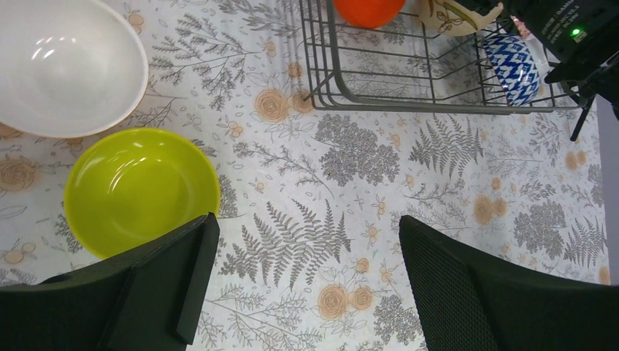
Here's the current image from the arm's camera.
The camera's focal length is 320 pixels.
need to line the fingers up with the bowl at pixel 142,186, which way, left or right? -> left
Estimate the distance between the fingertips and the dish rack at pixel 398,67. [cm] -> 36.9 cm
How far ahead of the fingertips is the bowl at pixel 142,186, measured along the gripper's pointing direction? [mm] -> 97 mm
